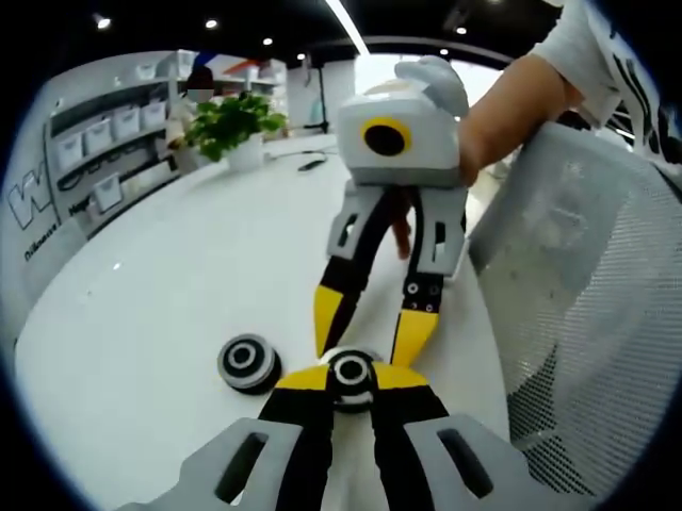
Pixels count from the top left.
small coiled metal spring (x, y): no small coiled metal spring in this image
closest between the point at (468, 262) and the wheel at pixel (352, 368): the wheel at pixel (352, 368)
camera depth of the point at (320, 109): 1697 millimeters
